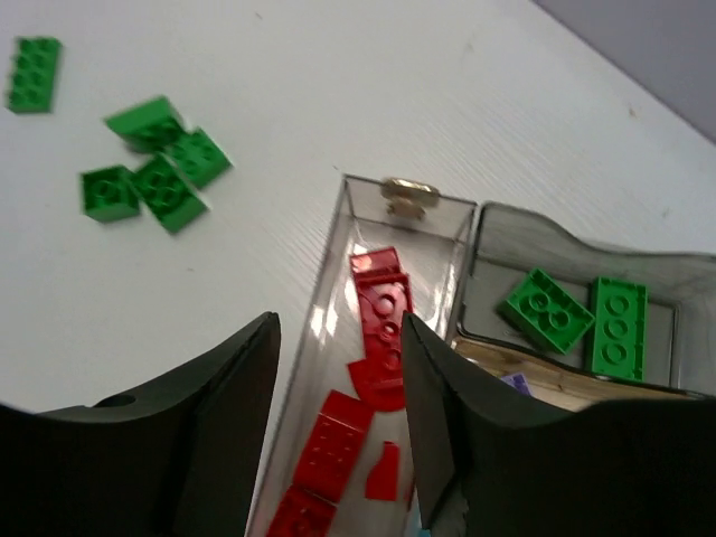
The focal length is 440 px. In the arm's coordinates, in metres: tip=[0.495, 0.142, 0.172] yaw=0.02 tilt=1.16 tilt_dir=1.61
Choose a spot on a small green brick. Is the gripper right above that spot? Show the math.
Small green brick: pixel (34, 75)
Spot straight below the gripper: (354, 357)
Error right in the image ~ -0.259 m
Error up in the image ~ 0.220 m
Image right, in the arm's axes = (cos(yaw), sin(yaw)) = (cos(0.02), sin(0.02)) = (1.000, 0.020)
Image up, in the arm's axes = (-sin(yaw), cos(yaw)) = (-0.020, 1.000)
Move = error right * image right + error up * image up = -0.259 * (1.000, 0.020) + 0.220 * (-0.020, 1.000) = (-0.263, 0.215) m
New position = tip + move = (0.495, 0.142) + (-0.263, 0.215) = (0.232, 0.357) m
Distance to move = sqrt((-0.263)**2 + 0.215**2) = 0.340 m
Lined up (within 0.02 m)? 0.340 >= 0.02, so no
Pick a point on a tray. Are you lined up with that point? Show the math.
Tray: pixel (371, 220)
Spot straight below the gripper: (354, 357)
Error right in the image ~ 0.011 m
Error up in the image ~ 0.099 m
Image right, in the arm's axes = (cos(yaw), sin(yaw)) = (cos(0.02), sin(0.02)) = (1.000, 0.020)
Image up, in the arm's axes = (-sin(yaw), cos(yaw)) = (-0.020, 1.000)
Move = error right * image right + error up * image up = 0.011 * (1.000, 0.020) + 0.099 * (-0.020, 1.000) = (0.009, 0.099) m
New position = tip + move = (0.495, 0.142) + (0.009, 0.099) = (0.504, 0.241) m
Distance to move = sqrt(0.009**2 + 0.099**2) = 0.099 m
Lined up (within 0.02 m)? 0.099 >= 0.02, so no
